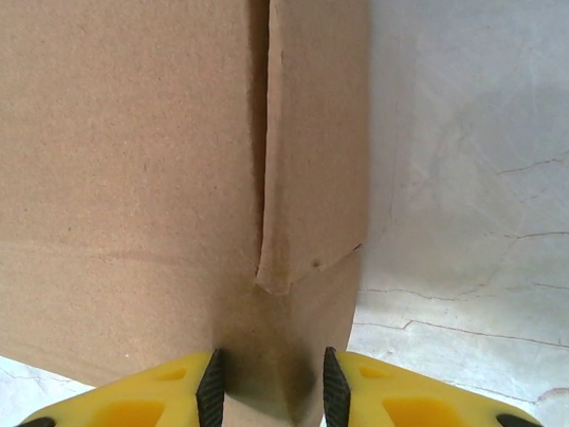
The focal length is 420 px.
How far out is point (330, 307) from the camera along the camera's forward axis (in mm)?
103

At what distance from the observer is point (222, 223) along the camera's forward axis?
7.9 cm

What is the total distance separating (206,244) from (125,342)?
0.152 feet

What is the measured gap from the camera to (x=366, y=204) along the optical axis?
114 mm

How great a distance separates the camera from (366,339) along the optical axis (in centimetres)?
12.3

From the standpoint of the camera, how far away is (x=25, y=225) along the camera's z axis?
110 mm

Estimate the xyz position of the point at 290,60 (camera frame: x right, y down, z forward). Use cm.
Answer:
(0.1, -2.6, 7.0)

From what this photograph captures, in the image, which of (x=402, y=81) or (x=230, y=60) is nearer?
(x=230, y=60)

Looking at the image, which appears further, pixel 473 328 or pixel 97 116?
pixel 473 328

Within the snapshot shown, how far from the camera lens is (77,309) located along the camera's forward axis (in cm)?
11.2

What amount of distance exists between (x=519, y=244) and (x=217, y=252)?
7.3cm

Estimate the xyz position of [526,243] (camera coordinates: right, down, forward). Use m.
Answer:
(0.058, 0.007, 0.101)

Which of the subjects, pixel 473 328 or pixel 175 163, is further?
pixel 473 328

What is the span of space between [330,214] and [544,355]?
65 mm

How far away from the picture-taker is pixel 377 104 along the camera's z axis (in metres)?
0.111

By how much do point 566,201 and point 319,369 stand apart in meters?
0.069

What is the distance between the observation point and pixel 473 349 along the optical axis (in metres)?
0.110

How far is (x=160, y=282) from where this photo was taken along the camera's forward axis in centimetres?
9.2

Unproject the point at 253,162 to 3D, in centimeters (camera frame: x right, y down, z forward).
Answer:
(-0.6, -0.9, 7.3)

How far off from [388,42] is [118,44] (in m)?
0.066

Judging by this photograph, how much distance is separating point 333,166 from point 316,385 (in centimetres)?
5.2
